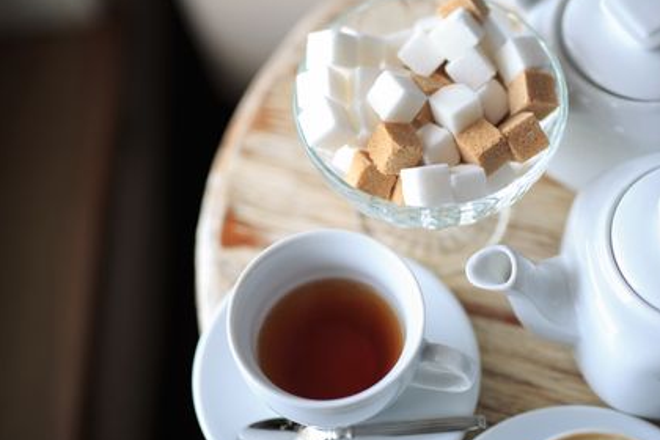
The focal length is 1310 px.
Determine whether the white teacup near (352,267) is narrower than 0.1 m.
Answer: yep
the depth at the brown sugar cube near (483,145) (m)? Leave out the unit.
Answer: 0.565
Give me the width of the coffee cup near (337,330), please. (in m) Leave out the unit.
Answer: 0.083
Judging by the image, how wide do you think the brown sugar cube near (483,145) is (m)? Leave out the unit.
Answer: 0.019
How far is the coffee cup near (337,330) from me, looking through this camera (m)? Leave out the unit.
Answer: 0.586
